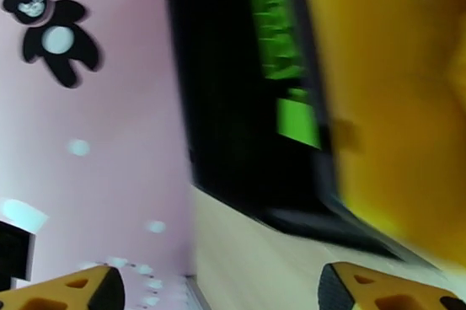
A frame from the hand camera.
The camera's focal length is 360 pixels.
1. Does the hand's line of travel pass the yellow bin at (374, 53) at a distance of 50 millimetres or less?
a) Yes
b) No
b)
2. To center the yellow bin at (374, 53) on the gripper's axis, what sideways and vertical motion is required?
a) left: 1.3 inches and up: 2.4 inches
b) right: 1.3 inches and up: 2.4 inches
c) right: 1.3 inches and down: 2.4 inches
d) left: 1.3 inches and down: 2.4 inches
b)
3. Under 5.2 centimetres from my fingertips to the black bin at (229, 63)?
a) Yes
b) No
b)
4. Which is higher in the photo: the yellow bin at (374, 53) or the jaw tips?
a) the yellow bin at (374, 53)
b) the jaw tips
a)
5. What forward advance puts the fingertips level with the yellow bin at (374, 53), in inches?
0.5 inches
